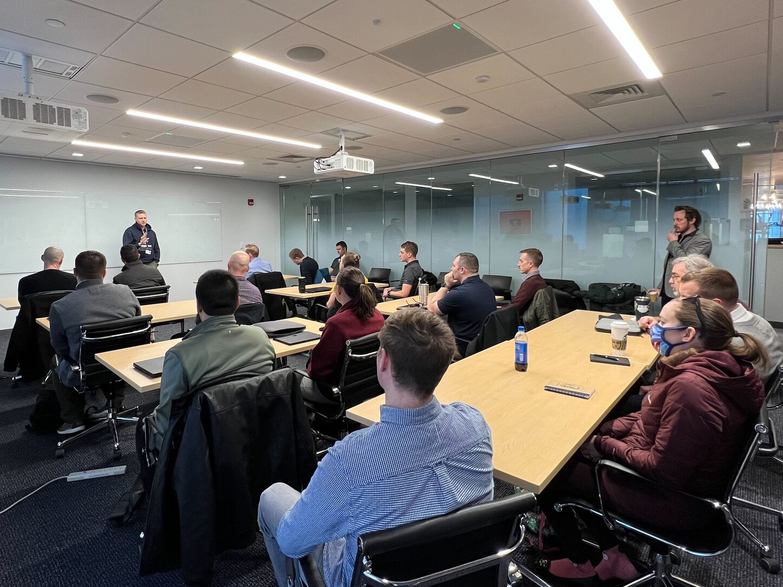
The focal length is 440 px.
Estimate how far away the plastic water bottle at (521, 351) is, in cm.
234.1
